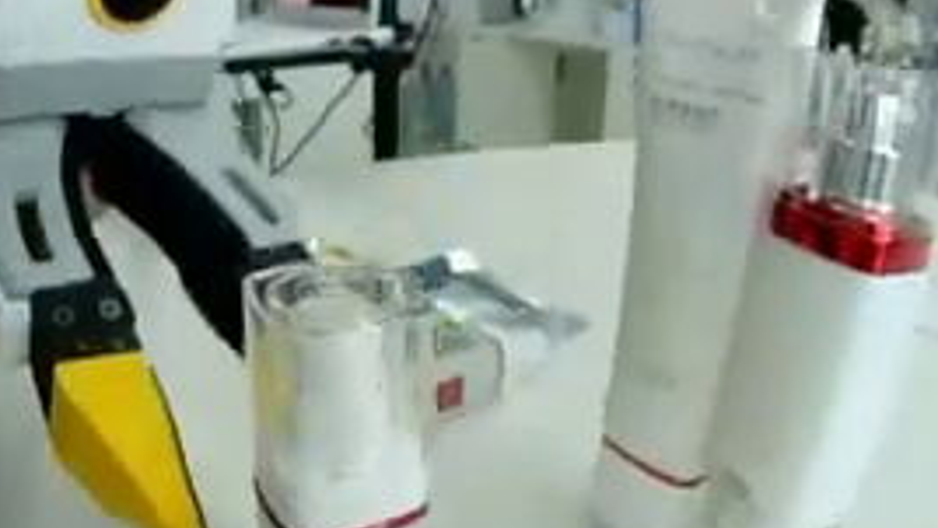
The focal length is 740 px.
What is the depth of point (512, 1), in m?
4.084
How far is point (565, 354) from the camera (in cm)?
36.6
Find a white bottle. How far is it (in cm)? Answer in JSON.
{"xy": [330, 326], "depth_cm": 11.7}
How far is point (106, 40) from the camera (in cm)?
17.7
